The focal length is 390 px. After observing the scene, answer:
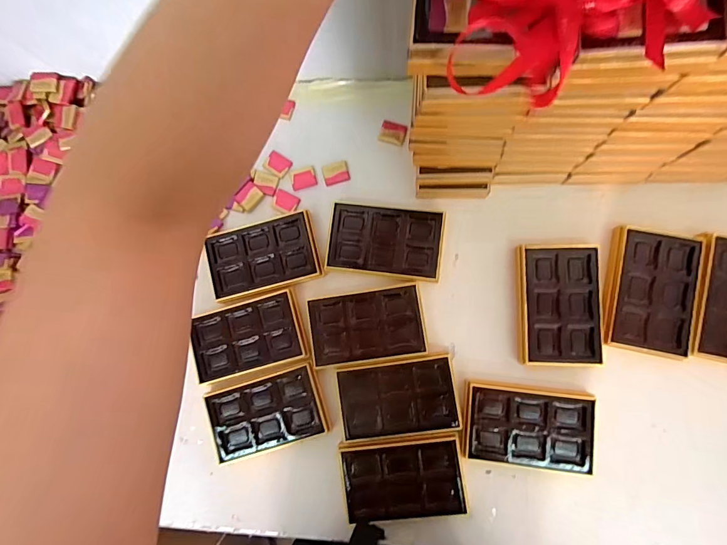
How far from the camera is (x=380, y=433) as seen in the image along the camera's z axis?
1.802ft

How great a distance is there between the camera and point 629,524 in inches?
20.95

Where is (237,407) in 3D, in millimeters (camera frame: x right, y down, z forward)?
(-186, 199, 575)

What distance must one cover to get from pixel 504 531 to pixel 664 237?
0.464 metres

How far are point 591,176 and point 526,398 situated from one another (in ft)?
1.065

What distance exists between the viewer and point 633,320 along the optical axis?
0.524 meters

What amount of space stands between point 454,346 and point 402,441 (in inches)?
6.04

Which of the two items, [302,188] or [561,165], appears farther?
[302,188]

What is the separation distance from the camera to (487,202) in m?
0.582

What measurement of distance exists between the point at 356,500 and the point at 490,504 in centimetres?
18.8

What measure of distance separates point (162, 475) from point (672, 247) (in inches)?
24.97

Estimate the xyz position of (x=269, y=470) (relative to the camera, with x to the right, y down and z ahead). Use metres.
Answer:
(-0.144, 0.305, 0.600)

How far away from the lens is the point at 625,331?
52.4 centimetres

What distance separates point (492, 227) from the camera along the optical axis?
23.09 inches

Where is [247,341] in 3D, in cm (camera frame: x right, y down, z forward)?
(-17.3, 10.2, 58.0)

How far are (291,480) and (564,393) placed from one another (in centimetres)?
42.0

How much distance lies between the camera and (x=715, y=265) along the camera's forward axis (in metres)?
0.531

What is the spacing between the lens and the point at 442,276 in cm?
58.6

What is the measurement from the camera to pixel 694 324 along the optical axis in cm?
51.3
